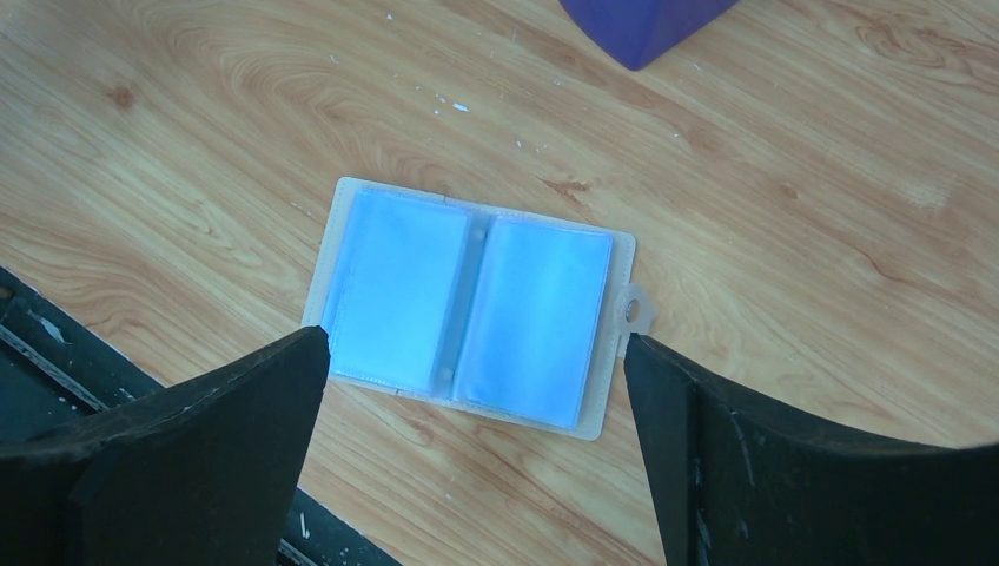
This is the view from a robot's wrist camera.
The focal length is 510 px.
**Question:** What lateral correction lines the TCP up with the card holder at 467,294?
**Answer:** 0.008 meters to the left

